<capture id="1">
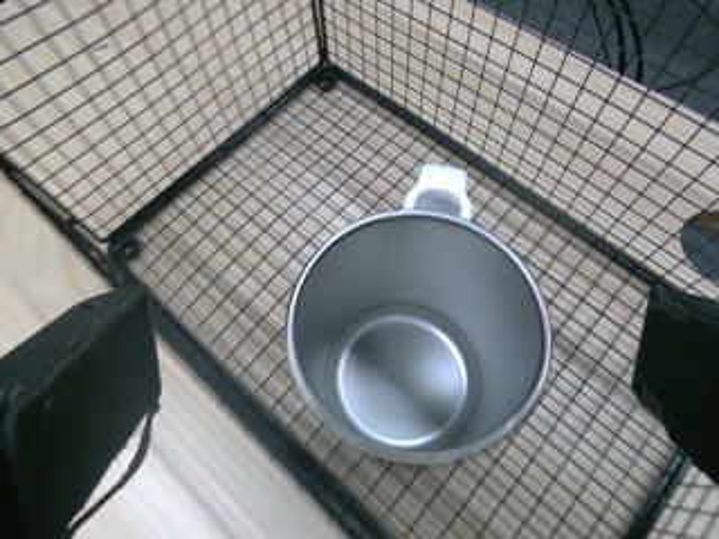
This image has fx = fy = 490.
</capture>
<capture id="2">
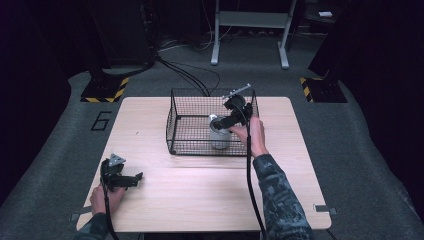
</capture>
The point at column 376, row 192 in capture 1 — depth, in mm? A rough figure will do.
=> 315 mm
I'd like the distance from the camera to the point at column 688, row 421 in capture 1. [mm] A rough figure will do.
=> 76 mm
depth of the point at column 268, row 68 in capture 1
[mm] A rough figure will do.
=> 360 mm
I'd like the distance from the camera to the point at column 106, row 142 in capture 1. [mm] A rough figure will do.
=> 338 mm
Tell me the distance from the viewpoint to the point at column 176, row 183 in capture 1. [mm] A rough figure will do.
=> 320 mm
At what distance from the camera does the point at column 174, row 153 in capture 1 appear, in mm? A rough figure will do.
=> 332 mm
